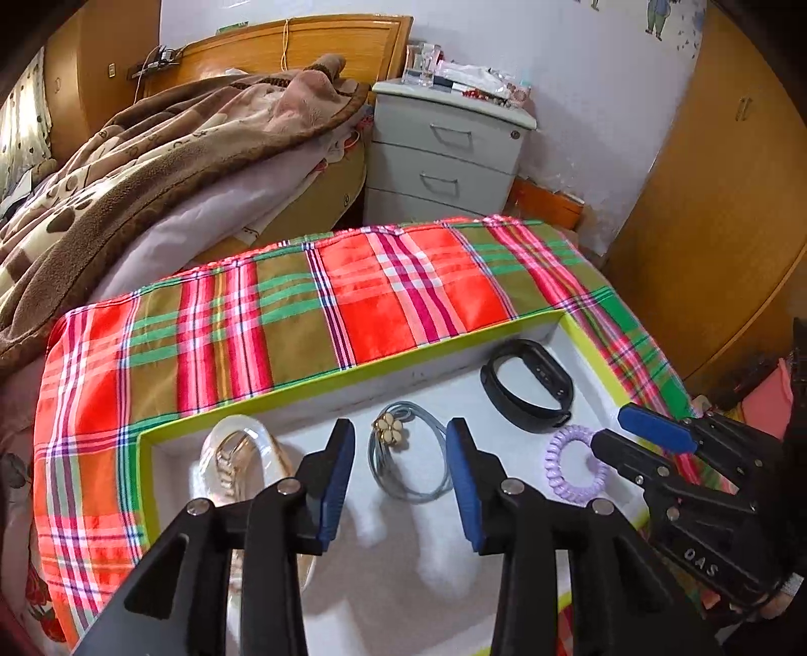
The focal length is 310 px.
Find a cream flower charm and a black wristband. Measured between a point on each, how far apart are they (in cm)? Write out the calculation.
Cream flower charm: pixel (388, 429), depth ≈ 15.6 cm
Black wristband: pixel (530, 418), depth ≈ 17.0 cm
Gap in the image plane ≈ 8.4 cm
Depth gap = 17.0 - 15.6 = 1.4 cm
Total distance = √(gap in the image plane² + depth gap²) = √(8.4² + 1.4²) = 8.5 cm
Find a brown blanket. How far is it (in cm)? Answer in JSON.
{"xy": [194, 133], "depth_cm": 53.2}
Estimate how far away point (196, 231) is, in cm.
34.0
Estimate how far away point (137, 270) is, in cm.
27.5
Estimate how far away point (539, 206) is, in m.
0.915
